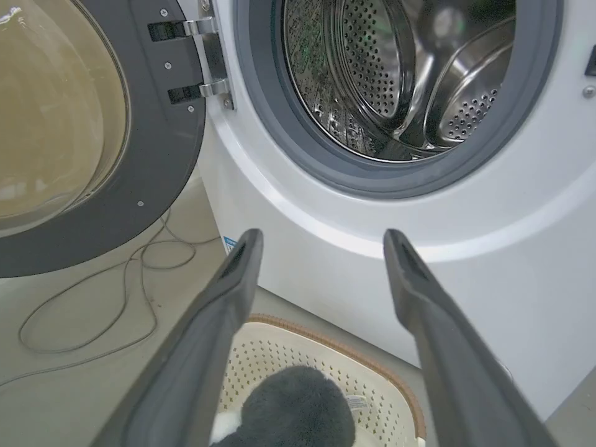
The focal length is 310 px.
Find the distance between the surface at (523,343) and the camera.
13.2 in
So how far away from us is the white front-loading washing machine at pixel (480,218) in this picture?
12.2 in
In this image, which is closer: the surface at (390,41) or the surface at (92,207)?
the surface at (92,207)
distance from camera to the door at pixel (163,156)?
16.9 in
